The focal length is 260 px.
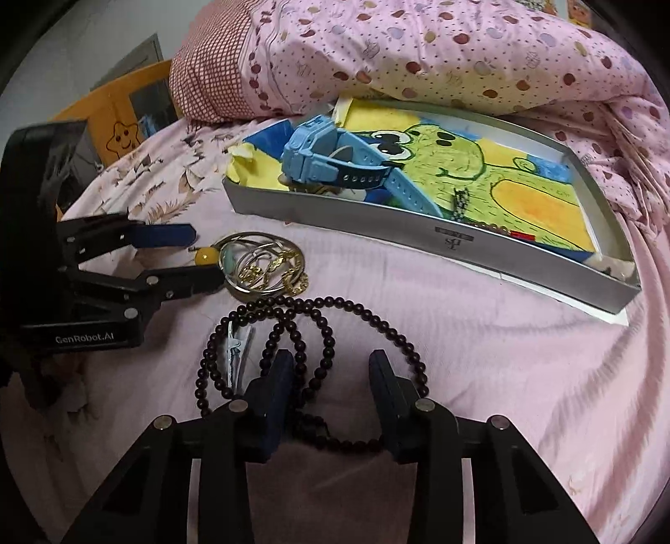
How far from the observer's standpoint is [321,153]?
153mm

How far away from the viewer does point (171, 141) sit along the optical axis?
14.91 inches

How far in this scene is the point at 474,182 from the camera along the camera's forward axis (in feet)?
0.651

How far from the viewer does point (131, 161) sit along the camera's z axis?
1.082 feet

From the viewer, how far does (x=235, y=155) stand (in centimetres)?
19.1

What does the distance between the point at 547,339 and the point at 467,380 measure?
0.061m

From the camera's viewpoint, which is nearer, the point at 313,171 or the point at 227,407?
the point at 227,407

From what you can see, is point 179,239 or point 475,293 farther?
point 179,239

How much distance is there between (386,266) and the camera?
152 mm

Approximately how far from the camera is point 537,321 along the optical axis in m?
0.116

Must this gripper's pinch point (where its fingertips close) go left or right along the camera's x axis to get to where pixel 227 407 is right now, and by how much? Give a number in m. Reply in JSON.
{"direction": "left", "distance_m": 0.034}

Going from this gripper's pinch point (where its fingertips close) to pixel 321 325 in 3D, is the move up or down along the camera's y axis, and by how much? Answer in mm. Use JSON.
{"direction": "up", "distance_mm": 19}

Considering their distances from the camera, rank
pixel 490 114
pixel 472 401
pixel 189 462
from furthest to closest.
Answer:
pixel 490 114, pixel 472 401, pixel 189 462

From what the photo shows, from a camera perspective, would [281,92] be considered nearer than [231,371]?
No

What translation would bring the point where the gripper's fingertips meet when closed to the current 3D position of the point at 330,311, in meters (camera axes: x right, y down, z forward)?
(-0.001, -0.026, 0.011)

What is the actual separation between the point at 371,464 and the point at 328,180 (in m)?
0.161

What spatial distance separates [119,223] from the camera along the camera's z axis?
14.3cm

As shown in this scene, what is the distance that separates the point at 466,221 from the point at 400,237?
0.063 meters

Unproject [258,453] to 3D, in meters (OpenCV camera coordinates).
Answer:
(-0.020, 0.045, 0.060)

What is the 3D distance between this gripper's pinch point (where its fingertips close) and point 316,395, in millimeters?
22

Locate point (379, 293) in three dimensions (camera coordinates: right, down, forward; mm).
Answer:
(27, 1, 142)

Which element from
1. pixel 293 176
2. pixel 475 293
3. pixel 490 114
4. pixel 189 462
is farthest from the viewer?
pixel 490 114

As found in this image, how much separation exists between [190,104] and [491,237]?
527 mm

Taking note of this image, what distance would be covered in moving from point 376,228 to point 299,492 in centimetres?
15.1

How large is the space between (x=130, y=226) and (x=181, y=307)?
7.7 cm

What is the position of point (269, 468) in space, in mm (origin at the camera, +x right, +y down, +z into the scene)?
(-27, 79, 93)

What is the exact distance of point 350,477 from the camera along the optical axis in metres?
0.088
